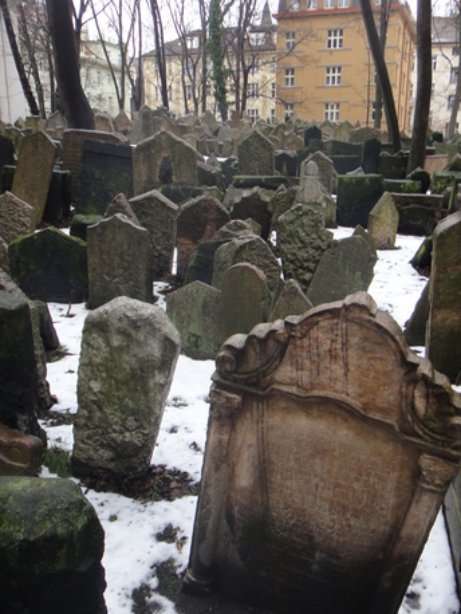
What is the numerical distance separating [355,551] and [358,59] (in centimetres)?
4890

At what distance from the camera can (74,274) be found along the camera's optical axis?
6.25m

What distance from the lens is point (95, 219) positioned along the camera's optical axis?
272 inches

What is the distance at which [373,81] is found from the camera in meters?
44.4

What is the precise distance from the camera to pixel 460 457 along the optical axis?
2005mm

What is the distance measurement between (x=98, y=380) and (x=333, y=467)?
63.2 inches

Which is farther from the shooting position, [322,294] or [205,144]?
[205,144]

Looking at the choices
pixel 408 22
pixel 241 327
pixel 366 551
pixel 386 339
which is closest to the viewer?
pixel 386 339

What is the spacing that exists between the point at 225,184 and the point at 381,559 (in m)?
11.0

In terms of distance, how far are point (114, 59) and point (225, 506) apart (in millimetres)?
65826

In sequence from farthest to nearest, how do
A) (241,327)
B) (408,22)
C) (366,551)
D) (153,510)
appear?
(408,22) > (241,327) > (153,510) > (366,551)

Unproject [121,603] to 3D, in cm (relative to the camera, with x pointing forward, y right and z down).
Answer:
(256, -51, 138)

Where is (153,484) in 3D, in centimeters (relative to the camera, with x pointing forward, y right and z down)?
(339, -48, 110)

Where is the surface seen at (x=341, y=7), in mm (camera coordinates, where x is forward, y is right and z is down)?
(45278, 9429, -25539)

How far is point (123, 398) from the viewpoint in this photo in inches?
130

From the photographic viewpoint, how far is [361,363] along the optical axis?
2.06 metres

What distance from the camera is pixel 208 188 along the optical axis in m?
9.41

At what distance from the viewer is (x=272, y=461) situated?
2380mm

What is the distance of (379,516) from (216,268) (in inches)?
146

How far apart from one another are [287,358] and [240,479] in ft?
2.13

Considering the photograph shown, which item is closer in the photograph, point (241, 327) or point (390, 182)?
point (241, 327)

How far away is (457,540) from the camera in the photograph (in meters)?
2.74

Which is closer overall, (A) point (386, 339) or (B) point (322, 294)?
(A) point (386, 339)
